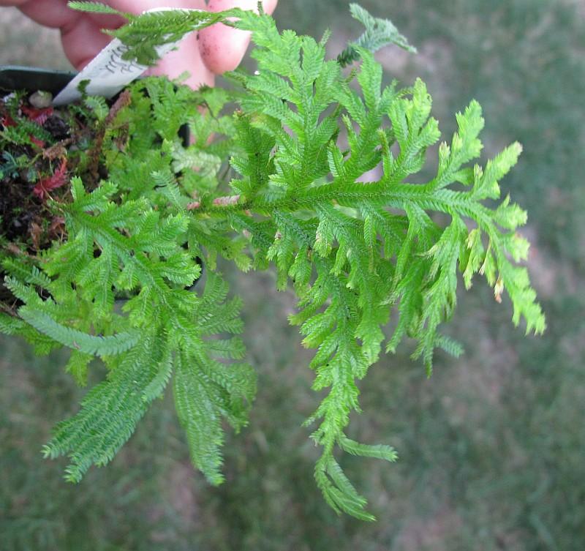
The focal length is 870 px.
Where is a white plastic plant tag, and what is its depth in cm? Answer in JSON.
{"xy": [110, 71], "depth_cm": 29.3}
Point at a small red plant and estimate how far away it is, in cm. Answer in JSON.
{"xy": [51, 181], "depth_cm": 28.2}
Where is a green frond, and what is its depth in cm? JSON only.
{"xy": [77, 335], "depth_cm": 25.8}
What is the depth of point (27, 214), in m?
0.292
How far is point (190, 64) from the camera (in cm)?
36.8
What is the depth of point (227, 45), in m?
0.343
